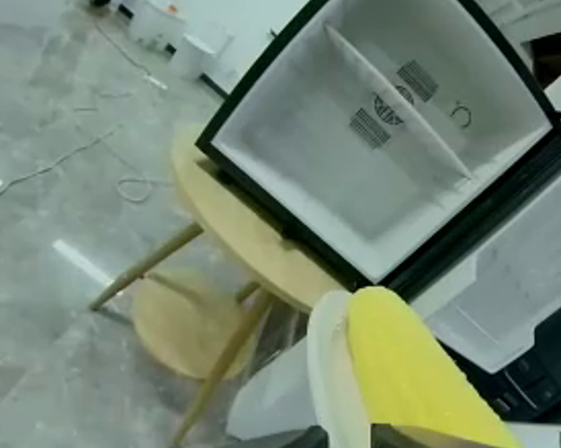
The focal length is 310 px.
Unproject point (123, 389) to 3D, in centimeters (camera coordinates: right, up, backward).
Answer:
(-49.0, -47.3, -82.5)

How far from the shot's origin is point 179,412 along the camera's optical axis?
87.7cm

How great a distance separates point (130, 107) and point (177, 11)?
2.172 m

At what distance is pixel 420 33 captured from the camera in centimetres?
55.3

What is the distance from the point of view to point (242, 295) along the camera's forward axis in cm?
102.8

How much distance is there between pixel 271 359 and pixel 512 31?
3305 mm

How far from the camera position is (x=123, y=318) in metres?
1.015

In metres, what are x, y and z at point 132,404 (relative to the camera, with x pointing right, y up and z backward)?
(-0.465, -0.512, -0.809)

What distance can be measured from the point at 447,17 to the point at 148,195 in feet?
5.002

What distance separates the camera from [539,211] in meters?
0.409

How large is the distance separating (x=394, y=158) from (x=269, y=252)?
37.9cm

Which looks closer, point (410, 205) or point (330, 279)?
point (330, 279)

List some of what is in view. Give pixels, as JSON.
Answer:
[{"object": "plate", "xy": [328, 371]}, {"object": "corn", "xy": [410, 371]}]

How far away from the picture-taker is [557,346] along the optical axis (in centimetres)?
72.6

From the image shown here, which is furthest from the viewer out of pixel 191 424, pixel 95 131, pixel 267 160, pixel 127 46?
pixel 127 46

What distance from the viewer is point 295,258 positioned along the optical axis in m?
0.530

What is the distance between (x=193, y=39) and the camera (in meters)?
3.439
